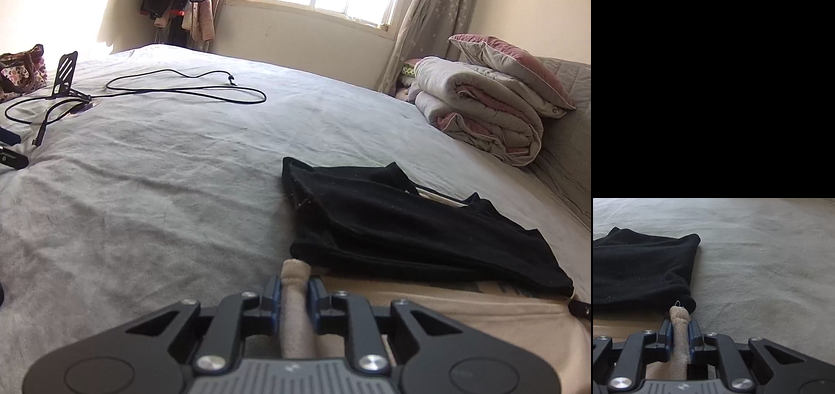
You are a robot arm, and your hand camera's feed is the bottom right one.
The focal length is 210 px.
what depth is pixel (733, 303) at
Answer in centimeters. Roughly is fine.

19 centimeters or so.

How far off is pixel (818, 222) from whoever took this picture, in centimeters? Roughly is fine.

Looks like 35 centimeters.

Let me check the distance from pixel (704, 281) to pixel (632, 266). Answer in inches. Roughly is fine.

Estimated: 3 inches.

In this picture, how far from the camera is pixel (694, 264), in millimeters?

Around 238 millimeters.

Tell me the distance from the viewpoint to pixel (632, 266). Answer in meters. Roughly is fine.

Depth: 0.21 meters.

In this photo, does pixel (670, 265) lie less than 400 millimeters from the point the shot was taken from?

Yes

